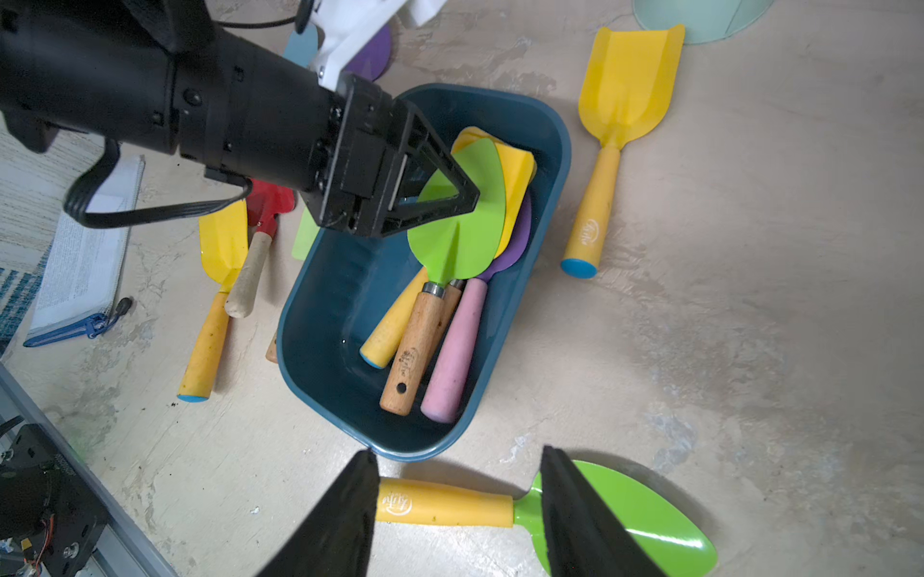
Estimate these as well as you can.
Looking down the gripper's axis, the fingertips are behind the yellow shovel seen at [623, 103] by 250 millimeters.
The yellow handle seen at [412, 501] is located 158 millimeters from the end effector's fingertips.
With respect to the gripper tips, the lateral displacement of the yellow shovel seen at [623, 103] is 140 millimeters right.
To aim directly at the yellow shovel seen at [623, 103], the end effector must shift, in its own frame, up.
